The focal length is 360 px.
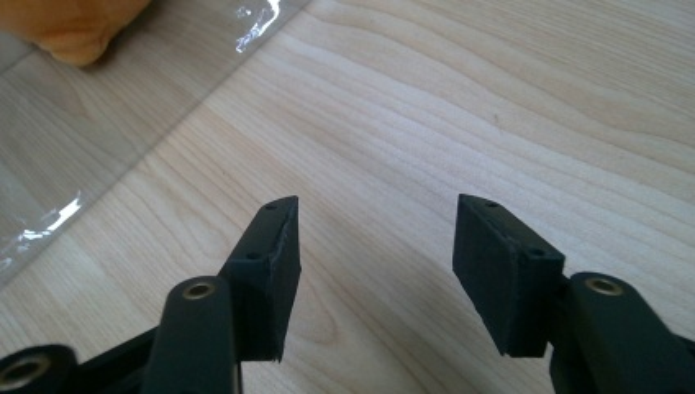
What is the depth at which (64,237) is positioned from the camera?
0.142 metres

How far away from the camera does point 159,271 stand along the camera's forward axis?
13.2 cm

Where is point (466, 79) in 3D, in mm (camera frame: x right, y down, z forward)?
(50, -49, 149)

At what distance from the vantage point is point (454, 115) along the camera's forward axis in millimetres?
143

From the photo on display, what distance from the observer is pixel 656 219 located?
0.390 feet

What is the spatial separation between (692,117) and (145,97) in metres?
0.226

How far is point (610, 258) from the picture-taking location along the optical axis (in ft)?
0.380

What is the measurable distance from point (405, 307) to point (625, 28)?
15.0cm

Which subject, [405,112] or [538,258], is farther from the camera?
[405,112]

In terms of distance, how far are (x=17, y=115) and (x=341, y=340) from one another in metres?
0.188

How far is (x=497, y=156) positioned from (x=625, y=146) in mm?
46

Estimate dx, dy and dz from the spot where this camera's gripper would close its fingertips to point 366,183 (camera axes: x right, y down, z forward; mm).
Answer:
(-1, -12, 24)

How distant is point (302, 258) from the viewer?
12.8 centimetres

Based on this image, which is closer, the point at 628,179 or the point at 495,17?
the point at 628,179

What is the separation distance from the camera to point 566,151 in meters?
0.132

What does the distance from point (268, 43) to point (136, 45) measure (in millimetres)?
70

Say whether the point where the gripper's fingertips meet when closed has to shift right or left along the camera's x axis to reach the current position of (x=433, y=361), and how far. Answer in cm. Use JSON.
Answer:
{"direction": "right", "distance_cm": 1.8}

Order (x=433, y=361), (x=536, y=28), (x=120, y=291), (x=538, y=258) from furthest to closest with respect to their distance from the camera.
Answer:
(x=536, y=28) → (x=120, y=291) → (x=433, y=361) → (x=538, y=258)

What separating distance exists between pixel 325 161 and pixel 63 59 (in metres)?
0.139

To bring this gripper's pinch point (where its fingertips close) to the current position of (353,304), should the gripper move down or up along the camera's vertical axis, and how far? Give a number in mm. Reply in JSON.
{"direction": "down", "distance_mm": 30}

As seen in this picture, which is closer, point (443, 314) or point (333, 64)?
point (443, 314)

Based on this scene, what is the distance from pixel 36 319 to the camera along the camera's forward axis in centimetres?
13.0

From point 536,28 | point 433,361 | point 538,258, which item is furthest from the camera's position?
point 536,28

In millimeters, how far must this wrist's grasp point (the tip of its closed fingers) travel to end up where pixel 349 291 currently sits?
29

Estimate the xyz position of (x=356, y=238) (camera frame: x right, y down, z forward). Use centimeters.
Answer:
(0.3, 1.5, 12.8)

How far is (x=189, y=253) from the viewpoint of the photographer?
0.134m

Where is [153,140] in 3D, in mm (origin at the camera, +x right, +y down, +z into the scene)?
(-85, -25, 156)
